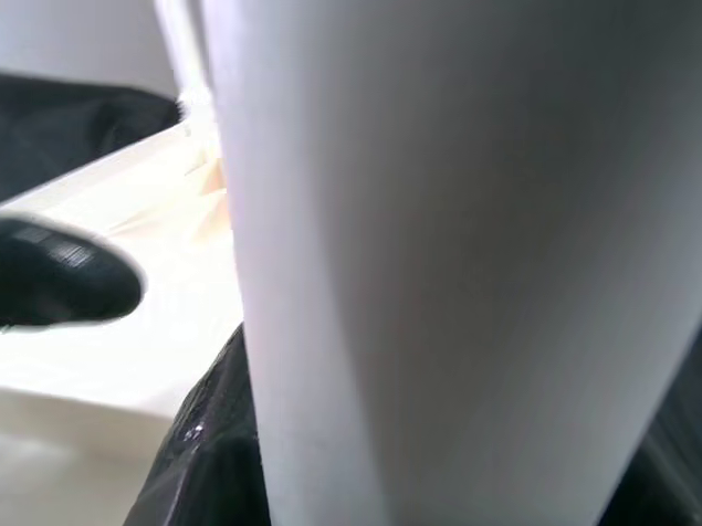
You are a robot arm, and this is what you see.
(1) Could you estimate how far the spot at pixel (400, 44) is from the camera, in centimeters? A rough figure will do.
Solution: Looks like 4 cm.
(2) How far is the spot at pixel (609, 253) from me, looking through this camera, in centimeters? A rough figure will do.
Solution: Close to 4 cm.
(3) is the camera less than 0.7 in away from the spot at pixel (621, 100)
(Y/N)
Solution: N
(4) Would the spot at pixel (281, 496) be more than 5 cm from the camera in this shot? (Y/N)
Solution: Y
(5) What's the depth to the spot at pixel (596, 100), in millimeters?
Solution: Looks like 37 mm.
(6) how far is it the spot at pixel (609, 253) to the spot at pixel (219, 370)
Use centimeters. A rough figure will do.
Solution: They're about 5 cm apart.
